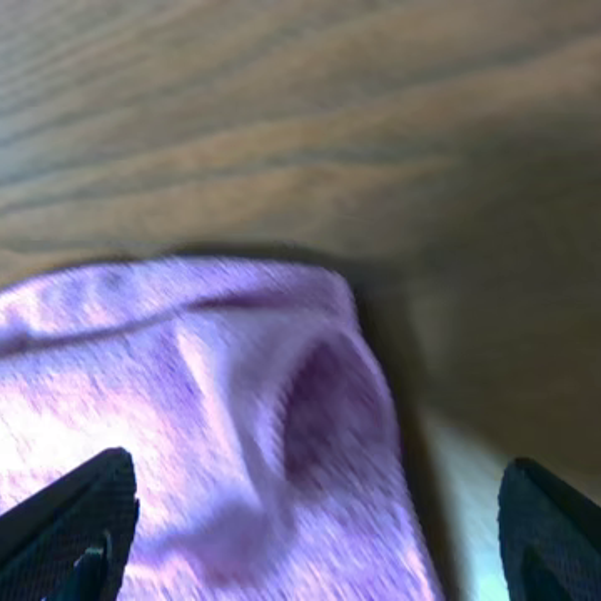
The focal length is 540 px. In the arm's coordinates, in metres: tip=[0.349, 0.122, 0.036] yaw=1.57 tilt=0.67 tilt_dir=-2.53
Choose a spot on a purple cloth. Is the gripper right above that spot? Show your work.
Purple cloth: pixel (192, 361)
Spot straight below the gripper: (385, 458)
Gap right in the image ≈ -0.046 m
Gap up in the image ≈ 0.023 m
Image right, in the arm's axes = (cos(yaw), sin(yaw)) = (cos(1.57), sin(1.57)) = (0.001, 1.000)
Image up, in the arm's axes = (-sin(yaw), cos(yaw)) = (-1.000, 0.001)
Move = gap right × image right + gap up × image up = -0.046 × (0.001, 1.000) + 0.023 × (-1.000, 0.001) = (-0.023, -0.046) m
Goal = tip + move = (0.349, 0.122) + (-0.023, -0.046) = (0.326, 0.076) m
Length of the move = √((-0.023)² + (-0.046)²) = 0.051 m
Lined up (within 0.02 m)? 0.051 ≥ 0.02, so no
